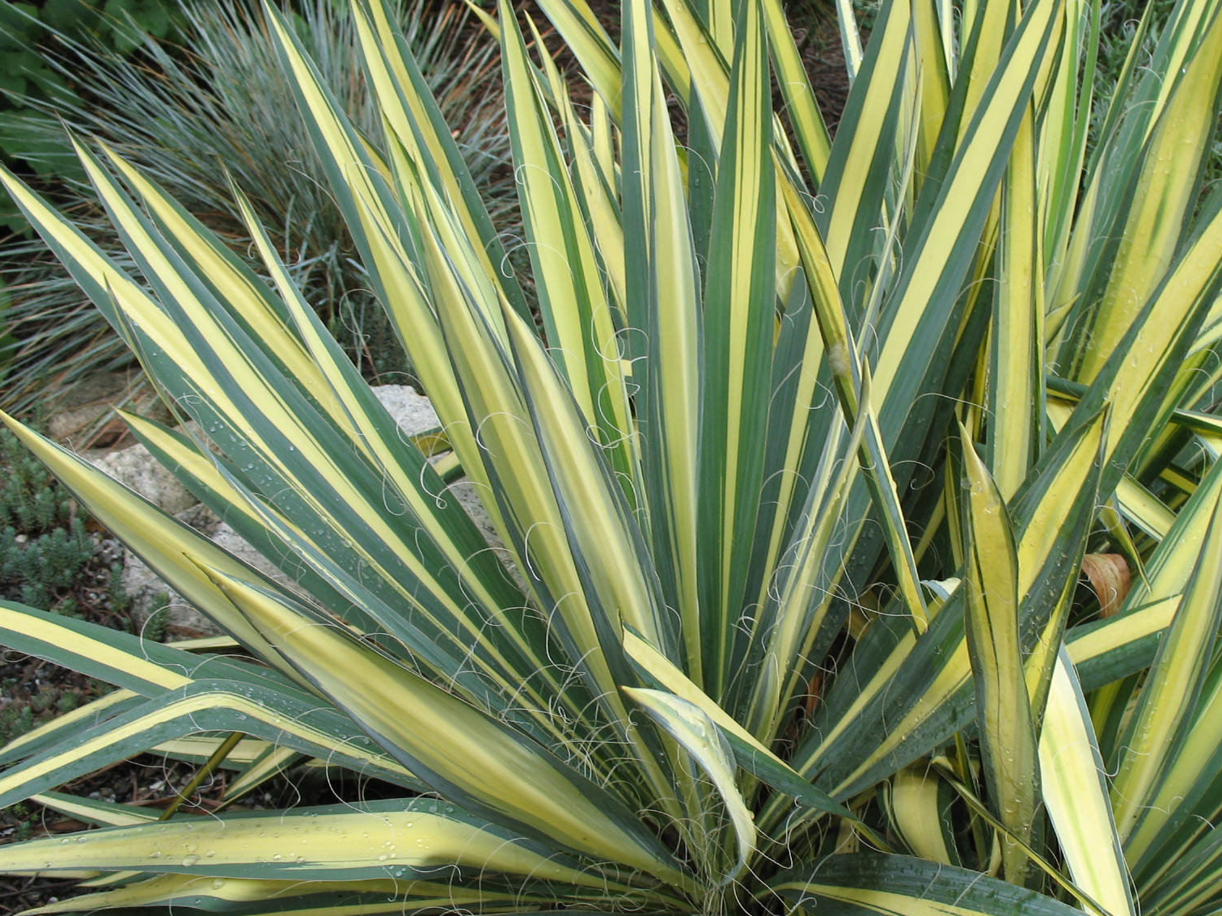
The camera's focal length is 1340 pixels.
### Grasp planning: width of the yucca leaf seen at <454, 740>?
Somewhere near 50 millimeters.

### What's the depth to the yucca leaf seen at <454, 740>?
It's 810 millimeters away.

